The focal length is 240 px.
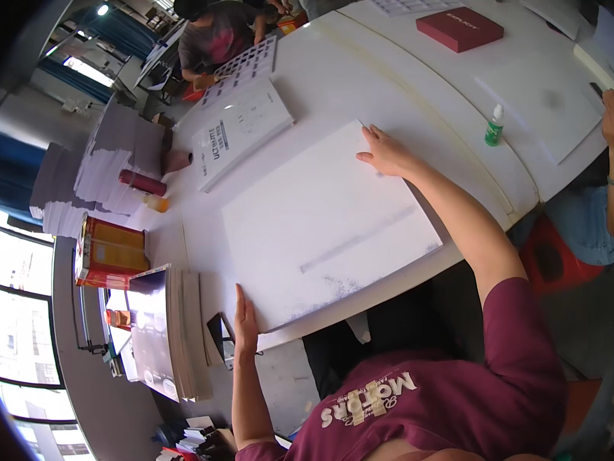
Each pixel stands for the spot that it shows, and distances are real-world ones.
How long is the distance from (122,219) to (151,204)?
0.528 meters

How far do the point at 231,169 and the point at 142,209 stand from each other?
743mm

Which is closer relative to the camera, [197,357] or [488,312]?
[488,312]

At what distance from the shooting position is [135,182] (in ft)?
2.690

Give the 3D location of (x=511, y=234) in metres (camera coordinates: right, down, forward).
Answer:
(0.894, 0.008, 0.754)

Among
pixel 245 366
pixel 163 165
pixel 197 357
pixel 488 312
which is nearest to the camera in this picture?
pixel 488 312

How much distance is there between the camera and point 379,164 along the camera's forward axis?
416 millimetres

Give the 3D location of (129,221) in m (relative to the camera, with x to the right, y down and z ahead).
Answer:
(-1.076, -0.060, 1.131)

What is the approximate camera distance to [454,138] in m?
0.471

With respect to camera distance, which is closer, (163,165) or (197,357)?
(197,357)

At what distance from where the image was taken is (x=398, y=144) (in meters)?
0.417

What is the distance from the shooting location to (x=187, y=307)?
657 millimetres

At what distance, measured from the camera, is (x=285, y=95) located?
781 mm

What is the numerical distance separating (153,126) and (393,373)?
147.9 cm

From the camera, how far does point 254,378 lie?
42.6 cm

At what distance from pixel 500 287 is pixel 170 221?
1.063m

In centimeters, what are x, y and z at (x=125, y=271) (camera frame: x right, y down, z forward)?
(-77.3, 16.1, 76.9)

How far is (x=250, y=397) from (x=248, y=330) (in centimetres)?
14.9

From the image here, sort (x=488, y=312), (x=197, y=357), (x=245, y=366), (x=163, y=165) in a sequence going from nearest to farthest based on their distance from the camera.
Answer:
(x=488, y=312)
(x=245, y=366)
(x=197, y=357)
(x=163, y=165)

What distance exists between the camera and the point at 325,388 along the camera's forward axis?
500 mm

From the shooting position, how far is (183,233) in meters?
0.826

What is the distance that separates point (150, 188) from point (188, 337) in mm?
700

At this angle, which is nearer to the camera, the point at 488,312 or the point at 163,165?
the point at 488,312
